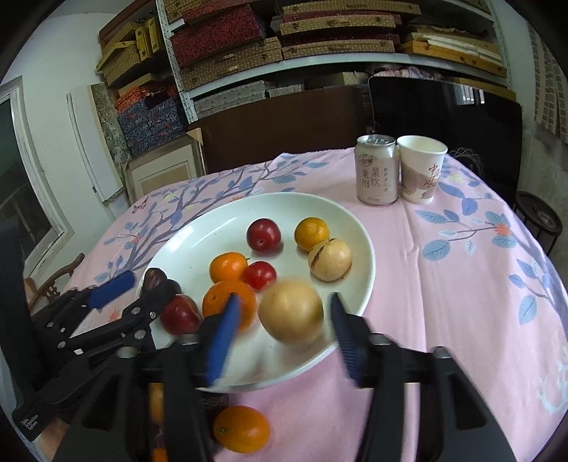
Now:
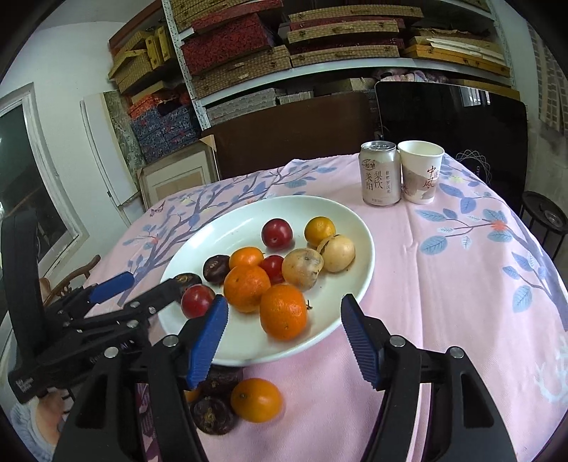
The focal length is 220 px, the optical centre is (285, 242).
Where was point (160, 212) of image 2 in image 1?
[142, 208]
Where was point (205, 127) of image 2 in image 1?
[192, 120]
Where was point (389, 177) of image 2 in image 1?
[387, 175]
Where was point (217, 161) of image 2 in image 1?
[203, 154]
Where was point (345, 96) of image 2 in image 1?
[337, 90]
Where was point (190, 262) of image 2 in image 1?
[169, 267]
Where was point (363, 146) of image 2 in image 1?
[359, 140]
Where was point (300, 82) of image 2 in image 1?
[291, 75]
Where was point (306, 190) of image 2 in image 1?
[295, 186]
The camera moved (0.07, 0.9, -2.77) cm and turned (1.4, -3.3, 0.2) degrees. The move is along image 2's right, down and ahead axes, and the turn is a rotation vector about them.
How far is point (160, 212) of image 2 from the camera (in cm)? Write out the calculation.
Match in image 1: (142, 208)
Lens distortion: too large to triangulate
Estimated depth: about 55.2 cm
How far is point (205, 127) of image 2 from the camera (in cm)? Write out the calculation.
Match in image 1: (192, 120)
Lens distortion: too large to triangulate
Estimated depth: about 107.3 cm
